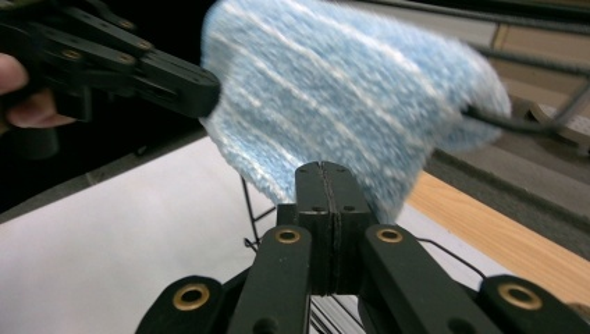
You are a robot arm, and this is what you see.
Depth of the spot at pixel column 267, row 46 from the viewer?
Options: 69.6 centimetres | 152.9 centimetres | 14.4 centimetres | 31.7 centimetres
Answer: 14.4 centimetres
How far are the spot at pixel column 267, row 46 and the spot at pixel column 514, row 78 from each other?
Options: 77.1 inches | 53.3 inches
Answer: 53.3 inches
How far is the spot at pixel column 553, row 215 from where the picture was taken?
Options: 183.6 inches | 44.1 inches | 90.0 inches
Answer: 44.1 inches
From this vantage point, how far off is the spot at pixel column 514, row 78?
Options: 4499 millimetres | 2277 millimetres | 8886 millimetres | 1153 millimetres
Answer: 1153 millimetres
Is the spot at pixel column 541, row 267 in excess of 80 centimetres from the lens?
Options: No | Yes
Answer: No
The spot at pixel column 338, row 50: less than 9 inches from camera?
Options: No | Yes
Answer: Yes
